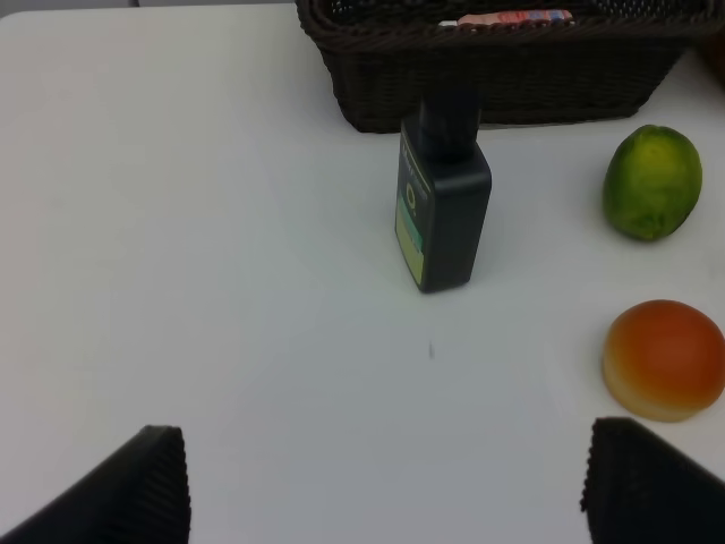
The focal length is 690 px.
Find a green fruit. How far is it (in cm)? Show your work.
Location: (653, 180)
Opposite edges: (626, 236), (678, 132)
Apparent size = sqrt((678 - 626)^2 + (236 - 132)^2) = 116 px
Actual size ≈ 7.2 cm
Depth = focal length * actual size / apparent size = 690 * 7.2 / 116 = 42.8 cm
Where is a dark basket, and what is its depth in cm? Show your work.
Location: (499, 67)
Opposite edges: (326, 66), (672, 66)
Apparent size = 672 - 326 = 346 px
Actual size ≈ 24.0 cm
Depth = focal length * actual size / apparent size = 690 * 24.0 / 346 = 47.9 cm
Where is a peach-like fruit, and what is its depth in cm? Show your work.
Location: (664, 358)
Opposite edges: (663, 300), (663, 421)
Apparent size = 421 - 300 = 121 px
Actual size ≈ 6.4 cm
Depth = focal length * actual size / apparent size = 690 * 6.4 / 121 = 36.5 cm
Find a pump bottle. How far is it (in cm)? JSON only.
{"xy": [442, 193], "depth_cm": 35.2}
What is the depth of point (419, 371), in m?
0.404
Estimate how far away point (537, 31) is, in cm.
44.1
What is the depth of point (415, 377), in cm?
40.1
